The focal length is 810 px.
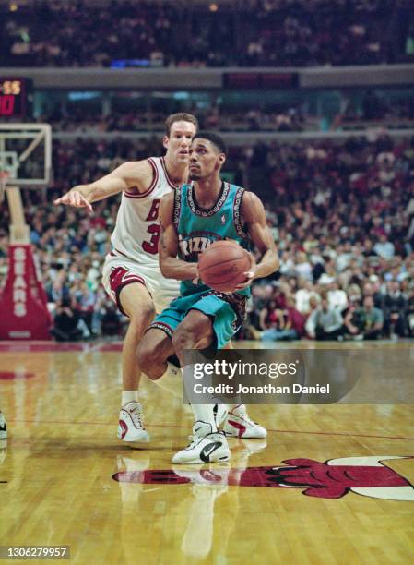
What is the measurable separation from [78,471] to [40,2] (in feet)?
91.2

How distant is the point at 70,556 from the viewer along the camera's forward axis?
270 cm

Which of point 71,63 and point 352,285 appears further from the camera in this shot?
point 71,63

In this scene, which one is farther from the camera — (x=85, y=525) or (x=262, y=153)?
(x=262, y=153)

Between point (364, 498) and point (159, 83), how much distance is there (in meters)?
25.8

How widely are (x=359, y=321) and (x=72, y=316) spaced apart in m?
5.49

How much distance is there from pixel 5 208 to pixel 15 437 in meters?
17.3

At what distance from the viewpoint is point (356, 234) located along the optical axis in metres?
20.8

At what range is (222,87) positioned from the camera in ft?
91.6

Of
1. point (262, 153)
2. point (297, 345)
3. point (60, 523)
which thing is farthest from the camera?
point (262, 153)

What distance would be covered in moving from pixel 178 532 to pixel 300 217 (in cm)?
1972

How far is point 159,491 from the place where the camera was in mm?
3697

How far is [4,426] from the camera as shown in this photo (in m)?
5.05

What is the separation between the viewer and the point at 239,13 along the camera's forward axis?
1155 inches

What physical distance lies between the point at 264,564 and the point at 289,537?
0.34m

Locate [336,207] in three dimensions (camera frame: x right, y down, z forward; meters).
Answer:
(3.72, -2.17, 23.47)

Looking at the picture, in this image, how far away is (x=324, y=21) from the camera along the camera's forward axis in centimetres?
2886

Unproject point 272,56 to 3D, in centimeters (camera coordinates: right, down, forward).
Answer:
(226, -778, 2808)

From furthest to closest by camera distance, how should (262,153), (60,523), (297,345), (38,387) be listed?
(262,153), (297,345), (38,387), (60,523)

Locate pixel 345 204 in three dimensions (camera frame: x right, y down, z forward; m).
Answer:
(4.00, -2.25, 23.53)

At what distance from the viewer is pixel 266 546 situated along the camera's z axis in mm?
2826

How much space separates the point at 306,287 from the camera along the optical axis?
1606 cm

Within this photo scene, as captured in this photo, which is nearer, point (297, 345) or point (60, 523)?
point (60, 523)
